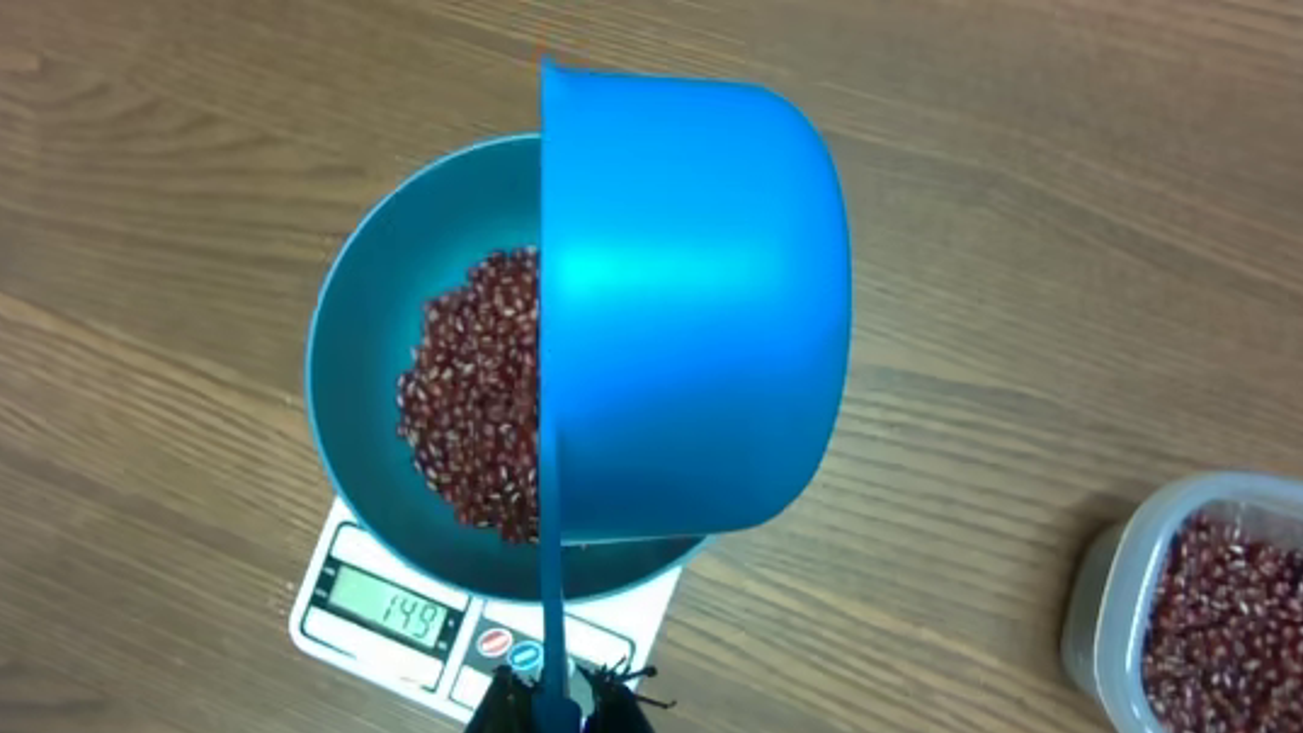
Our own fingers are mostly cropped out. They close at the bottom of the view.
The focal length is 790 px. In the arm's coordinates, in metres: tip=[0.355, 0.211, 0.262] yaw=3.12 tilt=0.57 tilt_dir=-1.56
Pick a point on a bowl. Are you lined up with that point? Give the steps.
Bowl: at (1294, 513)
Spot straight below the gripper: (594, 607)
Gap right in the picture ~ 0.263 m
Gap up in the picture ~ 0.035 m
Picture right, in the arm's axes = (cos(yaw), sin(yaw)) = (cos(3.12), sin(3.12)) = (-1.000, 0.022)
Picture up, in the arm's axes = (-sin(yaw), cos(yaw)) = (-0.022, -1.000)
Move = gap right * picture right + gap up * picture up = 0.263 * (-1.000, 0.022) + 0.035 * (-0.022, -1.000) = (-0.264, -0.029) m
Target = tip + move = (0.355, 0.211) + (-0.264, -0.029) = (0.091, 0.182) m
Distance to move = sqrt((-0.264)**2 + (-0.029)**2) = 0.266 m
Lined up (within 0.02 m)? 0.266 >= 0.02, so no
